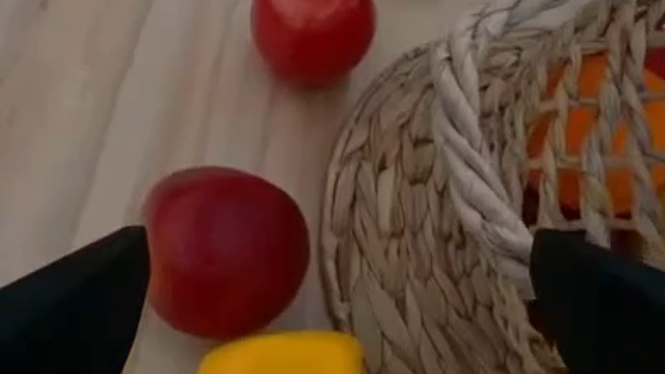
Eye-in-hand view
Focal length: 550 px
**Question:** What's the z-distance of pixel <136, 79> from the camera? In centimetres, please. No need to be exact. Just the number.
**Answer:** 34

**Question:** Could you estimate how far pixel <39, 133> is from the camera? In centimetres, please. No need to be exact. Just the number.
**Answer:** 31

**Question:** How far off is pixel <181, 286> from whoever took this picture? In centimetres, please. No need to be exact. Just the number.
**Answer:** 23

